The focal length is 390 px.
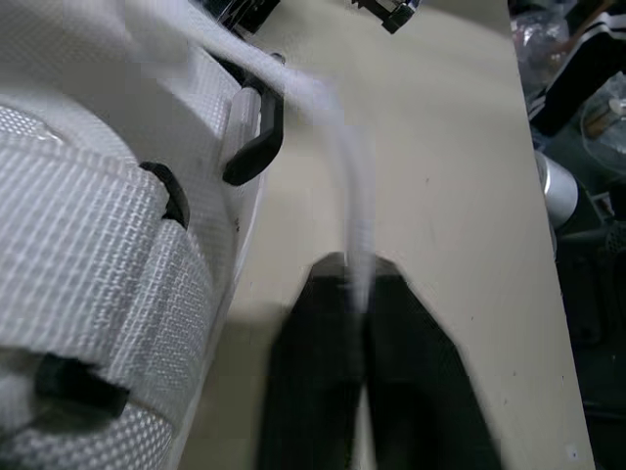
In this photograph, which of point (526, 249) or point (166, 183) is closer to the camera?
point (166, 183)

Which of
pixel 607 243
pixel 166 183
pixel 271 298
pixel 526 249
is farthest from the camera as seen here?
pixel 607 243

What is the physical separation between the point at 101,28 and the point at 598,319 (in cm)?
28.3

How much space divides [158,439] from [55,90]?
0.224 ft

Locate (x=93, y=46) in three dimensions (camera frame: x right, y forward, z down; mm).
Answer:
(-46, 80, -40)

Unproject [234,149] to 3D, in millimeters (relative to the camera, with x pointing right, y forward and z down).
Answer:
(-17, 82, -18)

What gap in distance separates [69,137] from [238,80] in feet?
0.14

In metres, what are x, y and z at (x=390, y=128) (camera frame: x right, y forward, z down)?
(0.033, 0.167, -0.046)

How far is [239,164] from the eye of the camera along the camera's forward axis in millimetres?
81

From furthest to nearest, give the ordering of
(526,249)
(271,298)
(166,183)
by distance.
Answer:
(526,249), (271,298), (166,183)

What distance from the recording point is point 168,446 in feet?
0.21

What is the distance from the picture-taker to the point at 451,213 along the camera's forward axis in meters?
0.16

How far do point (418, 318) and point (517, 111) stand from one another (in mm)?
176

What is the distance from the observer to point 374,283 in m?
0.07

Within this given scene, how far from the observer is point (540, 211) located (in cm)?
17.3

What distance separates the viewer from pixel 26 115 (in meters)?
0.07

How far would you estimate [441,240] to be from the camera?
152 mm

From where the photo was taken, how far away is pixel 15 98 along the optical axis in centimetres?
6.9

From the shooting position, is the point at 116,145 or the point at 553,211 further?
the point at 553,211

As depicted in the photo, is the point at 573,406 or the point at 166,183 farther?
the point at 573,406

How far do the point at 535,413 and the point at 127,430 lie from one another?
0.14 meters

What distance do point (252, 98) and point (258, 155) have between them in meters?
0.02

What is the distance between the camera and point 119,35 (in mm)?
83
